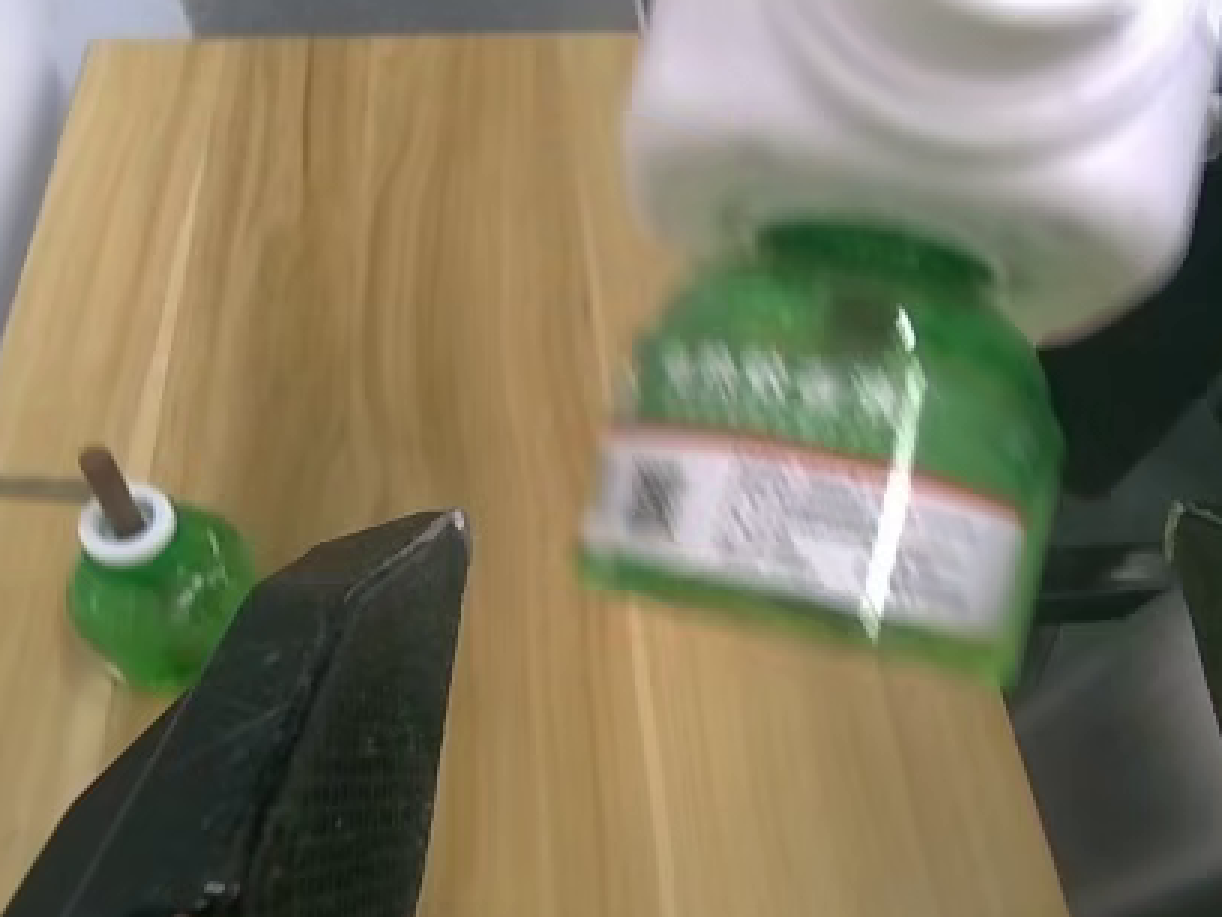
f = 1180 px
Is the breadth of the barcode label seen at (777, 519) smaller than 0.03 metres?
yep

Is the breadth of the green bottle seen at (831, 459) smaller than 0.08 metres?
yep

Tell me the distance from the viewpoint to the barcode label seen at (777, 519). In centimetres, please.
9

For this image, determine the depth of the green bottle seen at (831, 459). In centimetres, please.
9

